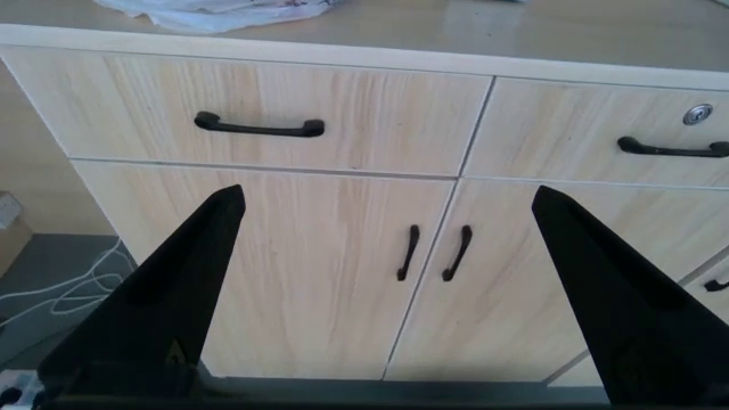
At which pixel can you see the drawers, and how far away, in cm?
[259, 125], 38.2 cm

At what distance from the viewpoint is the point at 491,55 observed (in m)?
0.330

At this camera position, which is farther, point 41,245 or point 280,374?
point 41,245

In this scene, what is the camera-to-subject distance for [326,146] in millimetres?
403

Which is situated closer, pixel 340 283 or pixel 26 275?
pixel 340 283

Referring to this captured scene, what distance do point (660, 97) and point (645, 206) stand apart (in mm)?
176

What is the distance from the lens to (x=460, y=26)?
1.189 feet

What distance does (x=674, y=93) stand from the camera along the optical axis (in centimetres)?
36.1

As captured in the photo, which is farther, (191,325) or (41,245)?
(41,245)

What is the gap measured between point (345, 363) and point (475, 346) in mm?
296

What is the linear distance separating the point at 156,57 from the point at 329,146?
0.568ft

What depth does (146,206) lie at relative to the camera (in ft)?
1.547

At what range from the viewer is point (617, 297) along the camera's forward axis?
0.290ft

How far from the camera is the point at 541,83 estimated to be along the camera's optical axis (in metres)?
0.349

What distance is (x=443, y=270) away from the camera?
58.4 cm

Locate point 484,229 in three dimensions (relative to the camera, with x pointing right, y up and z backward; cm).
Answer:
(16.0, -2.4, -51.1)

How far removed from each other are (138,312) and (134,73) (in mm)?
336

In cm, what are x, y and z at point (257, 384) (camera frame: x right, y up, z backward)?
(-27.8, -45.1, -99.6)
